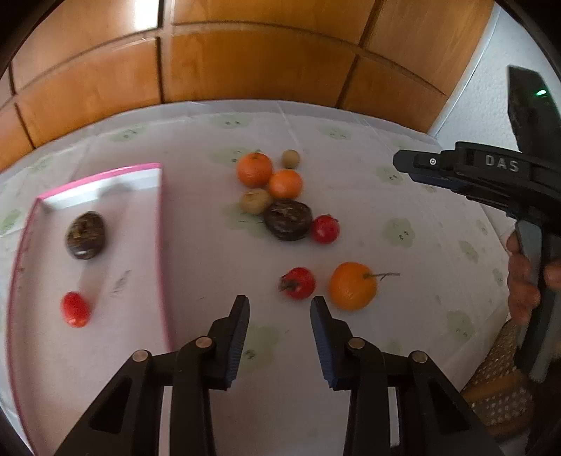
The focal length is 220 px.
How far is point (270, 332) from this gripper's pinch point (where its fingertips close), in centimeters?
4.2

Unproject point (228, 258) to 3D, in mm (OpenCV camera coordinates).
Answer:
(-43, 12, 182)

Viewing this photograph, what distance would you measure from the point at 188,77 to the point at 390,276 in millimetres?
456

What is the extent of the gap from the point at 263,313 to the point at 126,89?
1.485ft

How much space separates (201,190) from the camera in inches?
8.40

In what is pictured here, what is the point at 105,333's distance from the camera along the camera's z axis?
11.8 centimetres

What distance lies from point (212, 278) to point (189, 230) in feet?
0.171

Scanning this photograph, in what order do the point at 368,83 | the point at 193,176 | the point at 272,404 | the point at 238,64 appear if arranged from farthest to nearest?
1. the point at 368,83
2. the point at 238,64
3. the point at 193,176
4. the point at 272,404

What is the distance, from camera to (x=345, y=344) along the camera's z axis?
0.075 m

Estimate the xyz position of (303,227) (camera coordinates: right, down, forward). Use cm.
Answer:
(2.2, -1.5, 18.9)

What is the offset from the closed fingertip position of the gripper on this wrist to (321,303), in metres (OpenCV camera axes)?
(0.022, -0.005, -0.026)

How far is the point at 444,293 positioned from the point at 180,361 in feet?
0.952

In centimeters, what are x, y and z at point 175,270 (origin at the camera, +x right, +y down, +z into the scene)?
(-8.6, 2.2, 16.5)

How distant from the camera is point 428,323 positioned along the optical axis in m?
0.184

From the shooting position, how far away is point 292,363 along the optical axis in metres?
0.146

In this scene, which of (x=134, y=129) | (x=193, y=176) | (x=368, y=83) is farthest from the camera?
(x=368, y=83)

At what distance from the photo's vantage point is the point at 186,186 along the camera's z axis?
0.696 feet

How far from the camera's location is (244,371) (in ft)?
0.448

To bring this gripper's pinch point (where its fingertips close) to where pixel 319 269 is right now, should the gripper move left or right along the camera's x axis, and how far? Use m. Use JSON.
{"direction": "right", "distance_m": 0.038}

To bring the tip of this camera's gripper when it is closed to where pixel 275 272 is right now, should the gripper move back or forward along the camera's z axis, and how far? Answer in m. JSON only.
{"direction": "forward", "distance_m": 0.054}

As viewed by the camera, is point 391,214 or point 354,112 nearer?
point 391,214

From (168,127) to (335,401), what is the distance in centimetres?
39.0

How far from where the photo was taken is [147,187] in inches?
7.63

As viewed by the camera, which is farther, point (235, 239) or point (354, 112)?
point (354, 112)

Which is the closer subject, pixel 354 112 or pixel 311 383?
pixel 311 383

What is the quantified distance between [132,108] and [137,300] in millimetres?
391

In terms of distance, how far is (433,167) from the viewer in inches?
4.48
